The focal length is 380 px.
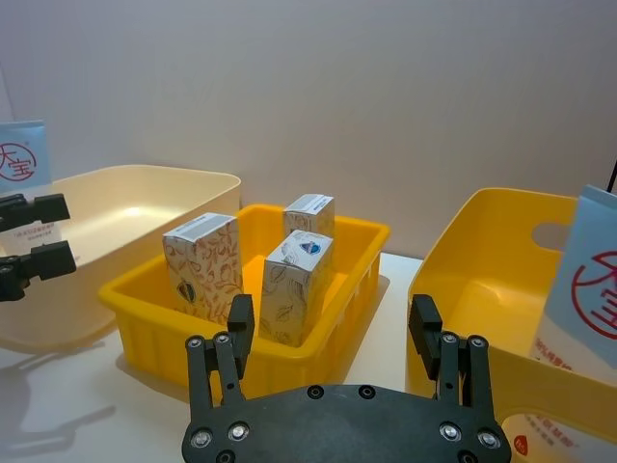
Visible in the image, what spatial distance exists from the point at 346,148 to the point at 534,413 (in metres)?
0.387

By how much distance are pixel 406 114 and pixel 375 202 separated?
119mm

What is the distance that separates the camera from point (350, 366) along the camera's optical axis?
12.88 inches

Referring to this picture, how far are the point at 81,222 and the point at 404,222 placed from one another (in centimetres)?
47.9

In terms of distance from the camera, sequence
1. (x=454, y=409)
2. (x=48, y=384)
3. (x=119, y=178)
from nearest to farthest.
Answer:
1. (x=454, y=409)
2. (x=48, y=384)
3. (x=119, y=178)

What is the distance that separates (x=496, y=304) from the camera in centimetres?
41.2

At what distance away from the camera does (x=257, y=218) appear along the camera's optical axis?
0.474 metres

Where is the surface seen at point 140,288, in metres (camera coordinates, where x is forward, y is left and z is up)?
(0.315, 0.142, -0.048)

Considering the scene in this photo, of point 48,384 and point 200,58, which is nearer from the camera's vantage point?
point 48,384

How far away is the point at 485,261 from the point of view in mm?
432

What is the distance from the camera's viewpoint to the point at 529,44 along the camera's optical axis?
1.267ft

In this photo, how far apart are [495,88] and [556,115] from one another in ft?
0.228

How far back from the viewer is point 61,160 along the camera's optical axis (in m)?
0.729

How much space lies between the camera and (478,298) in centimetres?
41.9

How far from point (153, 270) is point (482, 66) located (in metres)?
0.395

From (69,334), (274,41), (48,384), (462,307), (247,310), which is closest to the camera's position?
(247,310)

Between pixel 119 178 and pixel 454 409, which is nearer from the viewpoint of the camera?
pixel 454 409

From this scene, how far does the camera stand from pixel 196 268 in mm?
305

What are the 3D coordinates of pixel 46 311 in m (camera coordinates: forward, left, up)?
(0.307, 0.216, -0.065)

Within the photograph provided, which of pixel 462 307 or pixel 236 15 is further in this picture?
pixel 236 15

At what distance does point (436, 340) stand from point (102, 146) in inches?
27.37

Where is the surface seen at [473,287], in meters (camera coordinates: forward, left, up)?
(0.432, -0.187, -0.065)

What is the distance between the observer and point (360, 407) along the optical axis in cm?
11.6
